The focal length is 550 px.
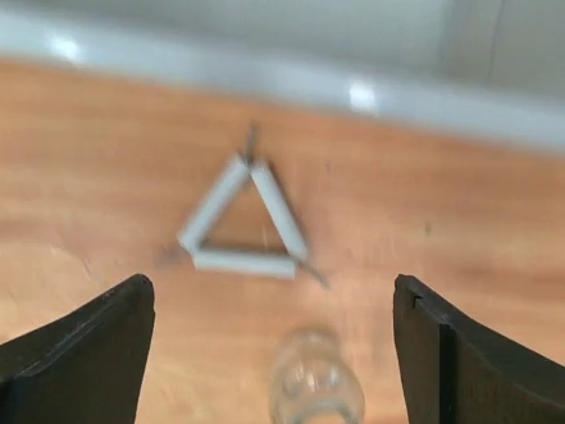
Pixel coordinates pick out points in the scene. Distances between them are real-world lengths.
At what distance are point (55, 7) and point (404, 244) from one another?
22.3 centimetres

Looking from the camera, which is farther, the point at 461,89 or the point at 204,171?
the point at 204,171

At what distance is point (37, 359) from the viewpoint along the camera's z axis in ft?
0.289

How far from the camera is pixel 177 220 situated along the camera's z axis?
30.0 centimetres

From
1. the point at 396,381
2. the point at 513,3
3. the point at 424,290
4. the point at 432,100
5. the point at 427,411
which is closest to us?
the point at 427,411

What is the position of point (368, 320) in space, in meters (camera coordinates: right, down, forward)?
(0.049, 0.062, 0.311)

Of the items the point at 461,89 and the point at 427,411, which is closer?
the point at 427,411

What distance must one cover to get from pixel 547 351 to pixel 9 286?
0.307m

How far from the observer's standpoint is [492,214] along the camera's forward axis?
30.9cm

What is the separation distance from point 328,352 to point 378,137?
0.407ft

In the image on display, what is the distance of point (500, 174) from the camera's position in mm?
307

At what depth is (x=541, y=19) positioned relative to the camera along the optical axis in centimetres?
21.3

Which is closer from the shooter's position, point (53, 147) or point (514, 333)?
point (53, 147)

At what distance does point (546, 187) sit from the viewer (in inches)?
12.19

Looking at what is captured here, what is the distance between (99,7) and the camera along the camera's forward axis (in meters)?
0.286

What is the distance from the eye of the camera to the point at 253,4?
0.950ft

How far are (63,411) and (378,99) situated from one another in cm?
11.2

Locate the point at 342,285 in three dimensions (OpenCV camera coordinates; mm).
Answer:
(34, 41, 308)

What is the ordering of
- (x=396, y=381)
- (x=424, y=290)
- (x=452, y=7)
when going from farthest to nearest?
(x=396, y=381) → (x=452, y=7) → (x=424, y=290)

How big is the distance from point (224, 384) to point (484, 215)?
17.5cm

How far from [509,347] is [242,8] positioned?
0.242 meters

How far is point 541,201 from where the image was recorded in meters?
0.310

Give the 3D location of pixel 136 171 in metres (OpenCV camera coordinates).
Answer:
(-0.078, -0.022, 0.297)
